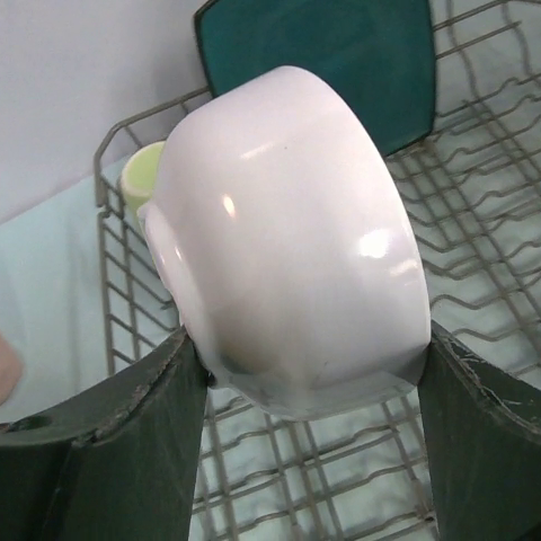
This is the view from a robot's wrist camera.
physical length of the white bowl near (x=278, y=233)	86 mm
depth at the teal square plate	372 mm
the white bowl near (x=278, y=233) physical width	57 mm
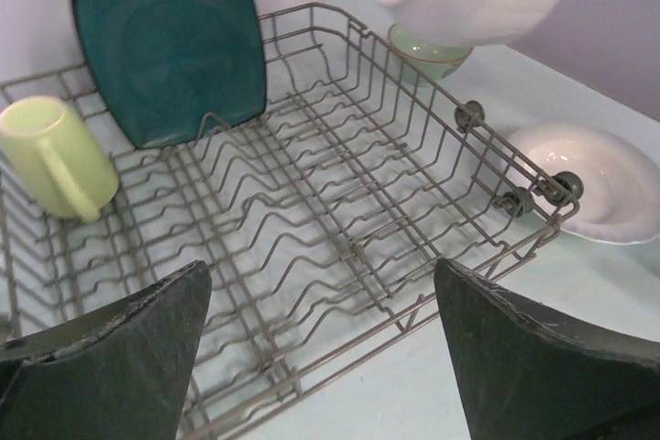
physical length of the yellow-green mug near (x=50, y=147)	128 mm
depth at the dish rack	444 mm
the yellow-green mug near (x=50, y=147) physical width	77 mm
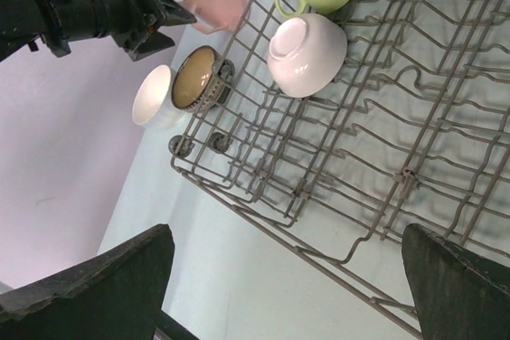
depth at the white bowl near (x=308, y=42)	467 mm
